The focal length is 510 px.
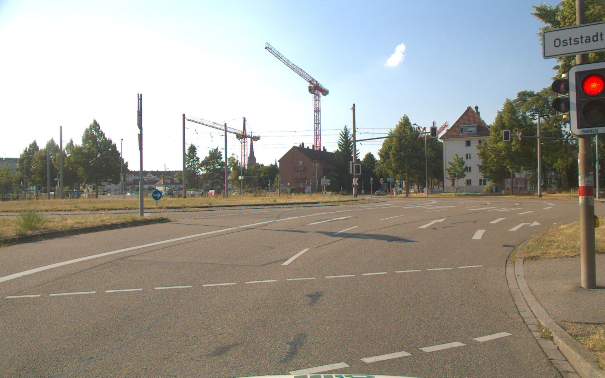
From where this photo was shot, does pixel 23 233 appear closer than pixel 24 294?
No

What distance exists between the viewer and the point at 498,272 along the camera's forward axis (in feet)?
30.1

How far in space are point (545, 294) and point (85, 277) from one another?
7.26 meters

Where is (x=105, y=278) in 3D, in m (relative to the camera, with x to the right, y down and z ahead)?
(-3.35, 1.47, 8.44)

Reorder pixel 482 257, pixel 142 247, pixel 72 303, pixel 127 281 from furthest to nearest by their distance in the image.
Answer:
pixel 142 247
pixel 482 257
pixel 127 281
pixel 72 303

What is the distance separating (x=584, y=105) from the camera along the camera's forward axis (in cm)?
1704

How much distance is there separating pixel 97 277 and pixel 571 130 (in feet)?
212

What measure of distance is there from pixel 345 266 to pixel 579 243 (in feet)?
19.0

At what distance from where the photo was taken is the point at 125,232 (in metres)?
16.7

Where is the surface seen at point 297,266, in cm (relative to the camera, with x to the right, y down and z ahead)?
(-20, 147, 976)

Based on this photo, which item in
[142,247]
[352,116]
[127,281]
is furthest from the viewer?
[352,116]

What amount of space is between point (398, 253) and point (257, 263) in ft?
11.2

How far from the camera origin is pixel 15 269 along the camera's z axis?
9.38 meters

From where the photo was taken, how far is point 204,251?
1216 centimetres

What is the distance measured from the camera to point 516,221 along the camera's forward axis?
20.2 meters

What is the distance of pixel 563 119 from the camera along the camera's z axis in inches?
2415

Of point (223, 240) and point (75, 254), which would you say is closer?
point (75, 254)

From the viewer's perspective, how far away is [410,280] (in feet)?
27.0

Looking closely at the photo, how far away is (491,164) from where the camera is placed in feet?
250

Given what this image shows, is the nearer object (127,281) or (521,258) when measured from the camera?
(127,281)

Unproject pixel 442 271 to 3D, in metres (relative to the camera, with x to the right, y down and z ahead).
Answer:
(2.45, 1.48, 9.22)

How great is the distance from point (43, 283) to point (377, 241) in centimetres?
865

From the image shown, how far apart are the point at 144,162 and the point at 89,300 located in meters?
15.7
